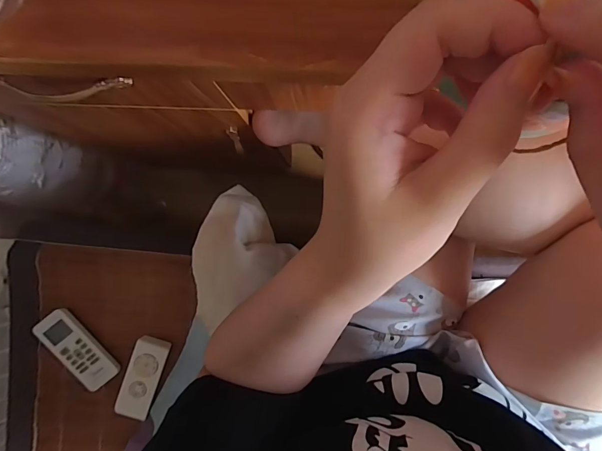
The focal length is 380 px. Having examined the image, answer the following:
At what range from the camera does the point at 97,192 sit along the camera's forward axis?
88.7cm

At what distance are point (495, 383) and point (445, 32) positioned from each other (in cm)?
37.9

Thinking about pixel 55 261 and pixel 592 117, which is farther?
pixel 55 261

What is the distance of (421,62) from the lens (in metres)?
0.132

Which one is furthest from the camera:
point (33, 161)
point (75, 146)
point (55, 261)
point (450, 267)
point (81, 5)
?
point (75, 146)

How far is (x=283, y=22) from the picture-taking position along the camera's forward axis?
26.6 centimetres

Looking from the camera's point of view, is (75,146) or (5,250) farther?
(75,146)

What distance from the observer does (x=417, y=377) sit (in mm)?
357

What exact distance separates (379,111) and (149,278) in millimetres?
545

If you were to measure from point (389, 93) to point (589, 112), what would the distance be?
2.48 inches

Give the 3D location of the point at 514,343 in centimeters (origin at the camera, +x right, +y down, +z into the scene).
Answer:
(23.0, 12.8, 37.8)

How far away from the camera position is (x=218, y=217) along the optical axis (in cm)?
55.2

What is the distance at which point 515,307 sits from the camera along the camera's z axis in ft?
1.290

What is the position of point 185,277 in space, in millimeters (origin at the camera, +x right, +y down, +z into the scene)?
(-168, 83, 595)

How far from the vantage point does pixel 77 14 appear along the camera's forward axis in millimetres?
277

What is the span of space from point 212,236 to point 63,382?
0.339m

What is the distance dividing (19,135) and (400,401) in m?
0.680

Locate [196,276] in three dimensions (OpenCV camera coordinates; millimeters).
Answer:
(-146, 79, 573)

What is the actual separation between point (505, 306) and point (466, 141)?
353mm

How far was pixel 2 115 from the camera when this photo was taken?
64.0 cm

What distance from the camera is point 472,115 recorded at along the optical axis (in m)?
0.131

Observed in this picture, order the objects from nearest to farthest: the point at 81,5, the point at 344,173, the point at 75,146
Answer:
the point at 344,173 → the point at 81,5 → the point at 75,146

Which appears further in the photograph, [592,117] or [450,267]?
[450,267]
